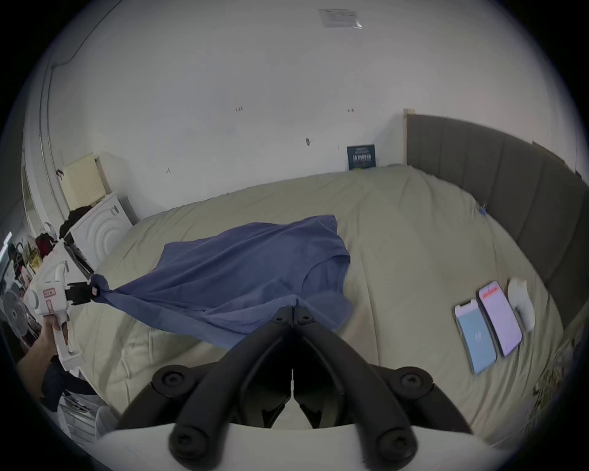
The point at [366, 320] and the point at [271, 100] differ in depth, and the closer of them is the point at [366, 320].
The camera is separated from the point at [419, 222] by 41.2 centimetres.
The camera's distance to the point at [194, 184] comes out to 104.1 centimetres.
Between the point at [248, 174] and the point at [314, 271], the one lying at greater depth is the point at [248, 174].
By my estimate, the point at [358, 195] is 60.3 centimetres from the camera.
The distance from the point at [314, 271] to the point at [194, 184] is 109.3 centimetres.
